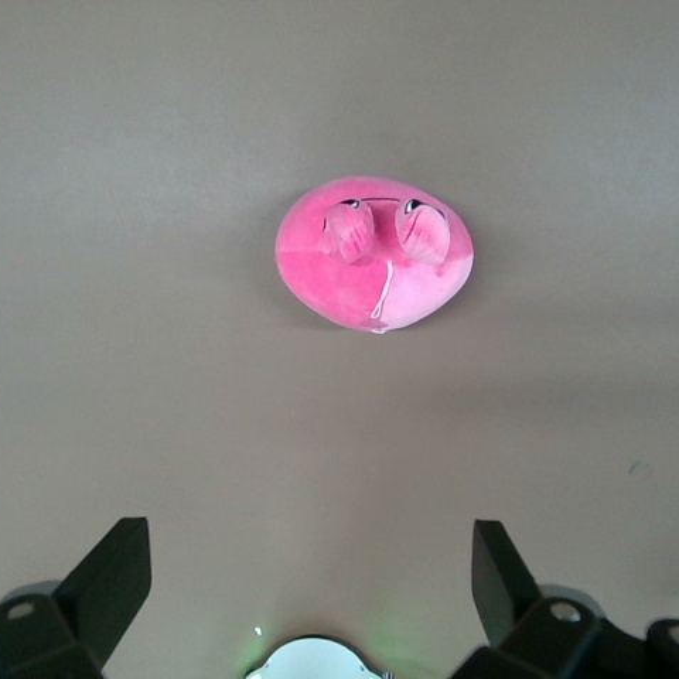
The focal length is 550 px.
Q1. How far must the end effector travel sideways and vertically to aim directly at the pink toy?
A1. Just 3.4 centimeters right and 11.3 centimeters up.

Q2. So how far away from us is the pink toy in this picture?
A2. About 47.2 centimeters from the camera.

